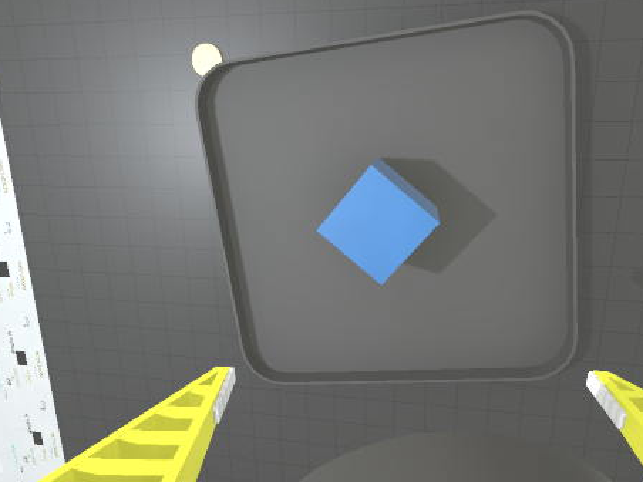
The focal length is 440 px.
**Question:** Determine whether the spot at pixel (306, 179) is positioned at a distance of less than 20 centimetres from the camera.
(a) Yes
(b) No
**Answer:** (b) No

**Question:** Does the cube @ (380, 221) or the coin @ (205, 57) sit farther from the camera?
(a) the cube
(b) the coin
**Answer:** (b) the coin

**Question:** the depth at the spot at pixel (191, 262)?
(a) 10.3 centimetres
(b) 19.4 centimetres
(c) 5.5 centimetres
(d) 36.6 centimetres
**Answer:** (d) 36.6 centimetres

